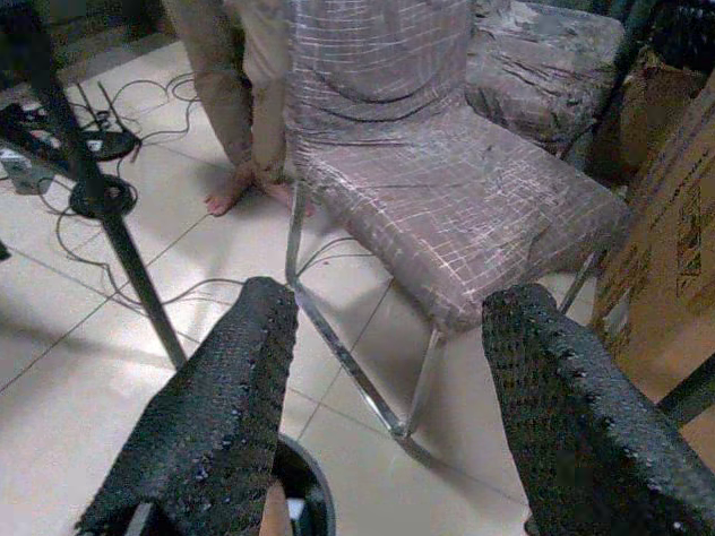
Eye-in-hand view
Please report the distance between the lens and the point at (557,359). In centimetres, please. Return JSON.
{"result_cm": 7.3}
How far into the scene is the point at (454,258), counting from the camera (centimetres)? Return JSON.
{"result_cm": 60.4}
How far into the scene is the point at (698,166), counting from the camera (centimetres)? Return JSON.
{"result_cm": 80.1}
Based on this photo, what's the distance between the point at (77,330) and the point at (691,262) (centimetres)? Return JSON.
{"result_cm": 114.1}
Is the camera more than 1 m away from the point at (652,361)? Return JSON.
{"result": false}
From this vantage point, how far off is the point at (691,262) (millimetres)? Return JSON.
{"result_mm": 647}
